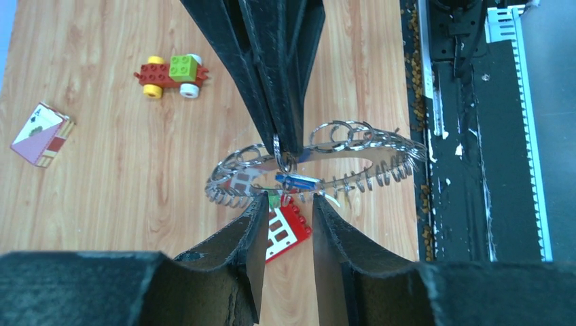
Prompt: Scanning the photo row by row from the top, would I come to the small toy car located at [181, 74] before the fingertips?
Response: Yes

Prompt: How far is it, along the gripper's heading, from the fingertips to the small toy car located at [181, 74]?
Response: ~11.3 inches

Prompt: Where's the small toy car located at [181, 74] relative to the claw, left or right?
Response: Left

